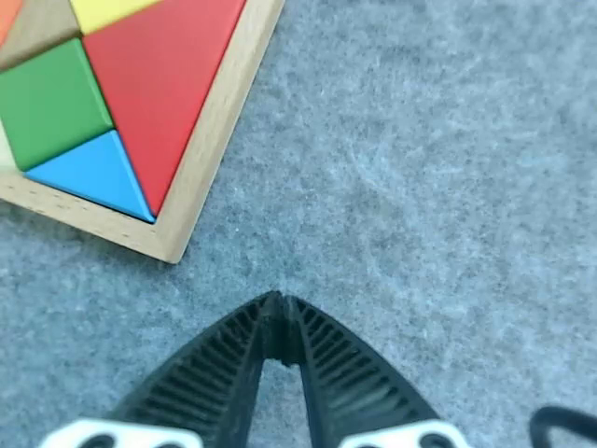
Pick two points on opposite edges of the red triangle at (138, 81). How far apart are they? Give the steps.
Physical size ≈ 4.0 cm
Endpoints: (92, 63), (200, 107)
Size in the image = √((200 − 92)² + (107 − 63)²) = 117 px
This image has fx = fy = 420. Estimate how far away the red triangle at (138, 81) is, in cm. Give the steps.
Depth = focal length × physical size ÷ size in the image = 420 × 4.0 ÷ 117 = 14.4 cm
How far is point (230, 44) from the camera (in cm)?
14.1
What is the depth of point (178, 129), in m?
0.137
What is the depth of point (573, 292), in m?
0.131
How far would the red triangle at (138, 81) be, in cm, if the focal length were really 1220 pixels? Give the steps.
Depth = focal length × physical size ÷ size in the image = 1220 × 4.0 ÷ 117 = 41.7 cm
